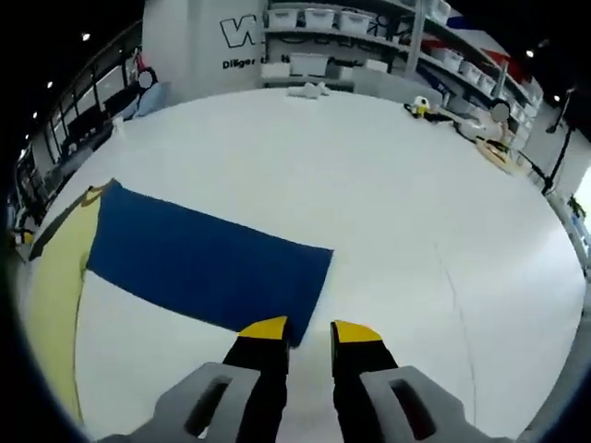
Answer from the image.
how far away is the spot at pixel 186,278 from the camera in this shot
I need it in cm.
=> Approximately 15 cm.
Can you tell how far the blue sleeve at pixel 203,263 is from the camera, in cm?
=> That's 16 cm.
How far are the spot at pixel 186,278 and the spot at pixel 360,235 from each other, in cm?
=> Looks like 17 cm.
